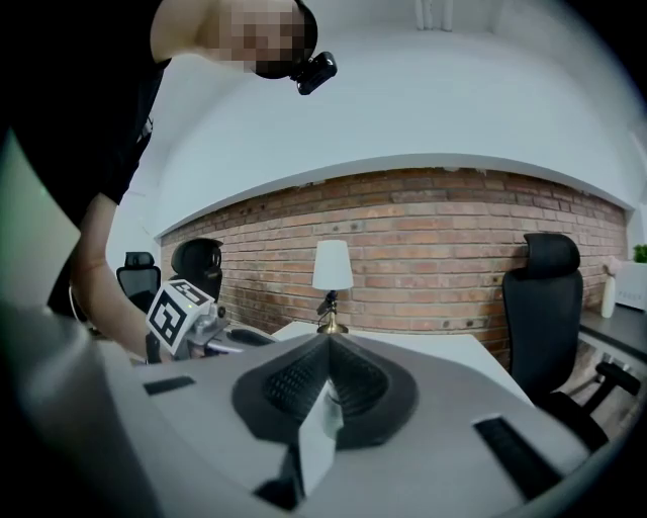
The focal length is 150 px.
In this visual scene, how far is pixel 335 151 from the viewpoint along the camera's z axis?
53.5 cm

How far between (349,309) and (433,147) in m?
0.727

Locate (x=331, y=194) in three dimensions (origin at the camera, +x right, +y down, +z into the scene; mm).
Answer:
(23, -304, 693)

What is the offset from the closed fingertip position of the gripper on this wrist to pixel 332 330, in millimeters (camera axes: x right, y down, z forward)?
(30, 231, 466)

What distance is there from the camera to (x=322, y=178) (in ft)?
2.130

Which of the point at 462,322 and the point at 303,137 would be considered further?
the point at 303,137

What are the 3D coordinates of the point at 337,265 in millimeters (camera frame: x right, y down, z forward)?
(39, 24, 533)

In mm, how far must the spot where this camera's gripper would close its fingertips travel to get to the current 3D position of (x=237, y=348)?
128

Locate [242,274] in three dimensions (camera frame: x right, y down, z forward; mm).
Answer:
(-548, 104, 920)

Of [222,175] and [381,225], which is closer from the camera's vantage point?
[381,225]

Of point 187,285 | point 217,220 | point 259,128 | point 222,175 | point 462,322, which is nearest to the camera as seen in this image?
point 187,285

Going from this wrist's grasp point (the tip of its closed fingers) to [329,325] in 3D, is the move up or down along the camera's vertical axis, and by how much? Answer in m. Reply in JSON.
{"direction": "down", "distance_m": 0.216}

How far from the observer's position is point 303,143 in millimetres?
586

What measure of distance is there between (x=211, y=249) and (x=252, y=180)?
40.3 cm

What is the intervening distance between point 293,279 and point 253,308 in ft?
1.230

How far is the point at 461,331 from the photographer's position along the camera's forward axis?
479 millimetres

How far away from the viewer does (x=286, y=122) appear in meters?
0.621

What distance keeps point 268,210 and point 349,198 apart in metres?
0.474

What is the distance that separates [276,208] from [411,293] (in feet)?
2.610

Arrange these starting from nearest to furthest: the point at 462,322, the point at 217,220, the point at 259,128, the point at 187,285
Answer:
the point at 187,285 < the point at 462,322 < the point at 259,128 < the point at 217,220

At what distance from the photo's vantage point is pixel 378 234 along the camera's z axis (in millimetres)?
617

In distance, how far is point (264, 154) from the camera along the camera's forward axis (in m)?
0.668

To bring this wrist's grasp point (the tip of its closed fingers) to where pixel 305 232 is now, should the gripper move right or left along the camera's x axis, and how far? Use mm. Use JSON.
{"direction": "left", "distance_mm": 94}

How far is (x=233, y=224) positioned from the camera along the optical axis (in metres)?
0.961

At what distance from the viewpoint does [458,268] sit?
0.496 meters

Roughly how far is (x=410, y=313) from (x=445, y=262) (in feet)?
0.812
